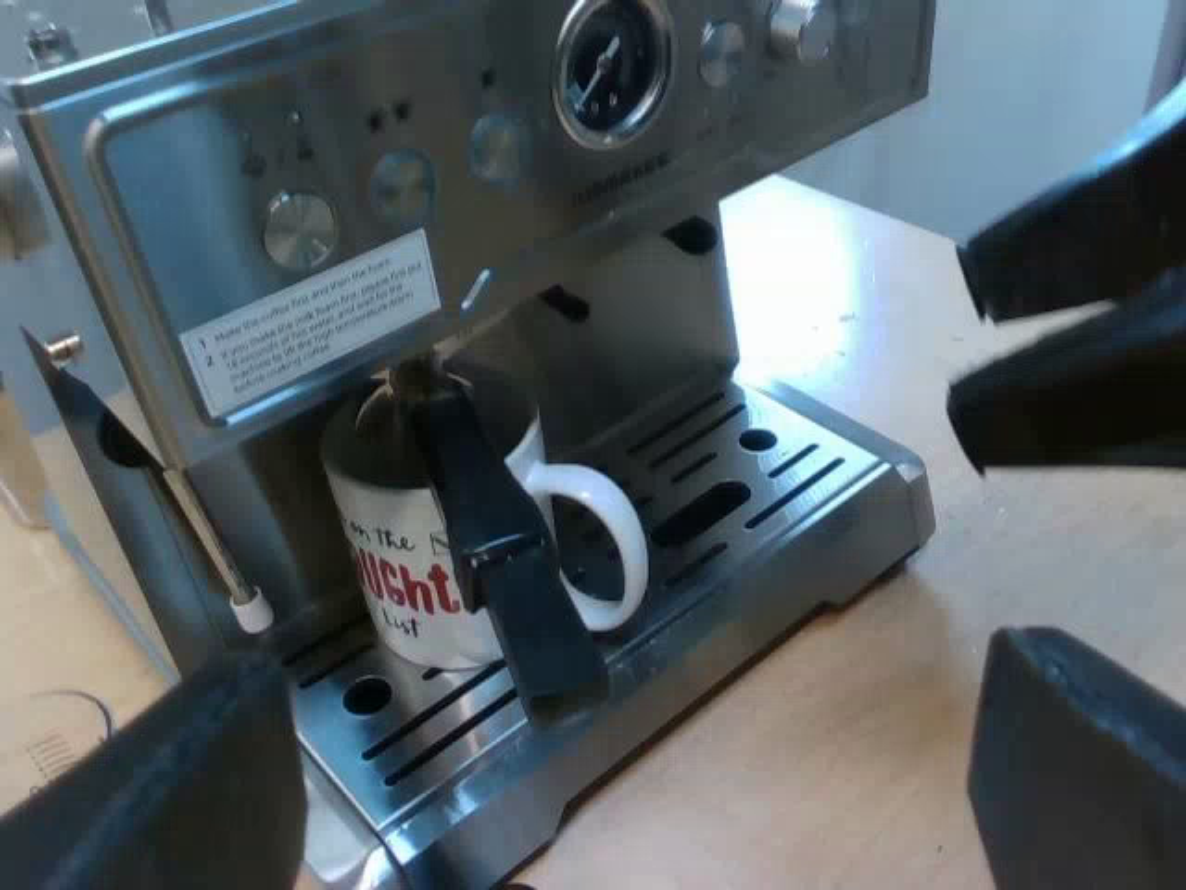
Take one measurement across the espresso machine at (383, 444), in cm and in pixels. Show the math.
Real size ≈ 37.0 cm
Opposite edges: (36, 444), (894, 444)
Size in pixels = 894 - 36 = 858 px
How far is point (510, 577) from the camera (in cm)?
28.7
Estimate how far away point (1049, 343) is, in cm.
22.1
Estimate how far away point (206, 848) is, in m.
0.10
